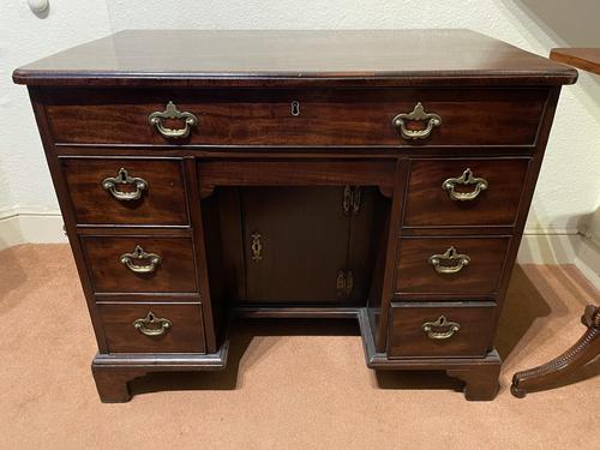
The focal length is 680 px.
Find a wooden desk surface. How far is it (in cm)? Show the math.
Position in the image: (297, 59)
Endpoints: (13, 73), (570, 69)
Apparent span = sqrt((570 - 13)**2 + (73 - 69)**2) = 557 px
Physical span ~ 96.8 cm
Depth = focal length * physical span / apparent span = 680 * 96.8 / 557 = 118.2 cm
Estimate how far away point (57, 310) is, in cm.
168.1
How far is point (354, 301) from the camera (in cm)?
154.0
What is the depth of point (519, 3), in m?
1.61
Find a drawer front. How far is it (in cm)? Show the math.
Position in the image: (299, 118)
Endpoints: (51, 118), (540, 114)
Apparent span = sqrt((540 - 51)**2 + (118 - 114)**2) = 489 px
Physical span ~ 82.0 cm
Depth = focal length * physical span / apparent span = 680 * 82.0 / 489 = 114.0 cm
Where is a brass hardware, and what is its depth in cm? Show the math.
Position in the image: (173, 115)
Endpoints: (148, 117), (197, 125)
Apparent span = sqrt((197 - 148)**2 + (125 - 117)**2) = 50 px
Physical span ~ 8.3 cm
Depth = focal length * physical span / apparent span = 680 * 8.3 / 50 = 112.9 cm
